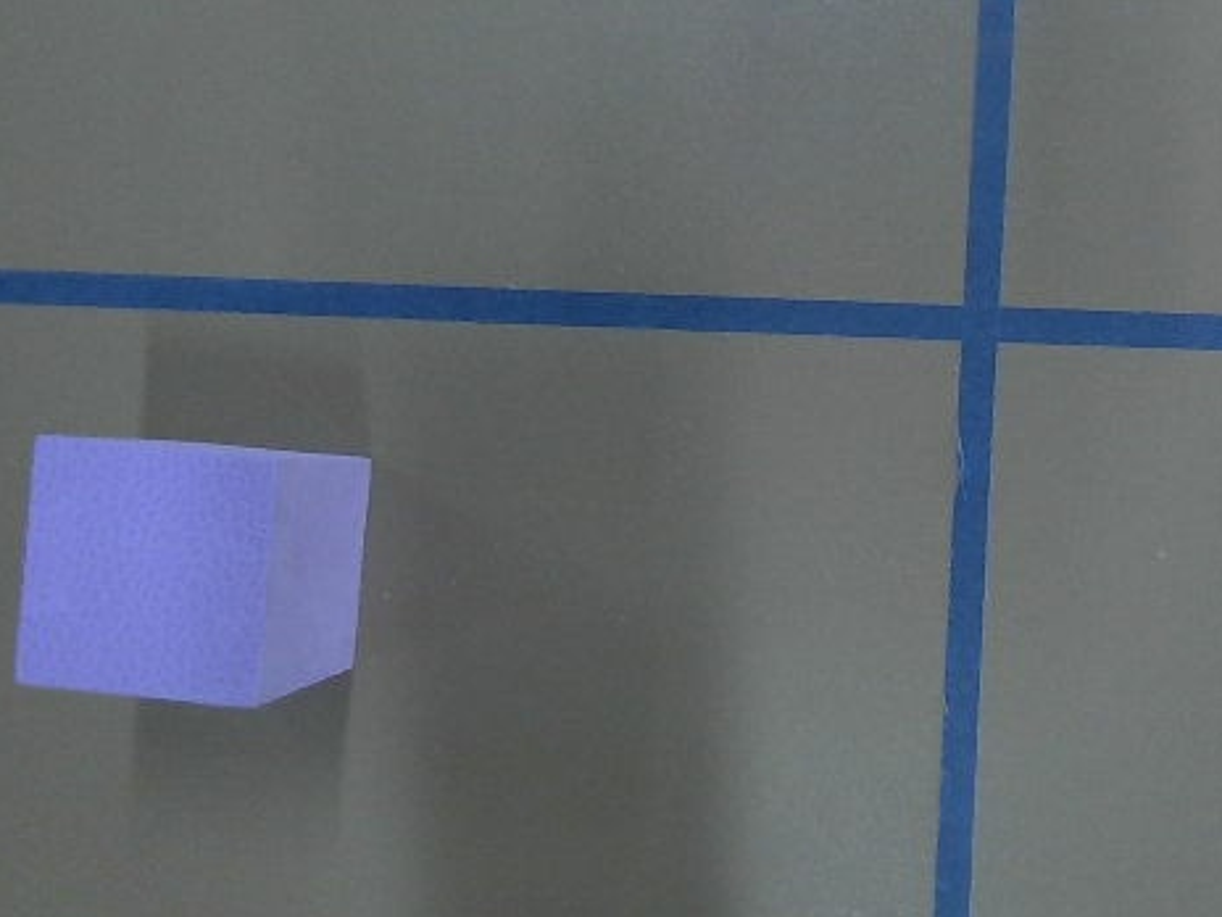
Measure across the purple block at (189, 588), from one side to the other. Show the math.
Physical size ≈ 6.2 cm
Opposite edges: (180, 701), (202, 444)
Size in pixels = √((202 - 180)² + (701 - 444)²) = 258 px
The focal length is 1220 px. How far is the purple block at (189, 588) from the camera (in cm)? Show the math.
Depth = focal length × physical size / size in pixels = 1220 × 6.2 / 258 = 29.3 cm
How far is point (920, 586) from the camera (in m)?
0.345
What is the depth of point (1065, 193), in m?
0.341
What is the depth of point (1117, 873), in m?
0.343
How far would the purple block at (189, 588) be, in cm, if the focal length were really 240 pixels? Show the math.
Depth = focal length × physical size / size in pixels = 240 × 6.2 / 258 = 5.8 cm
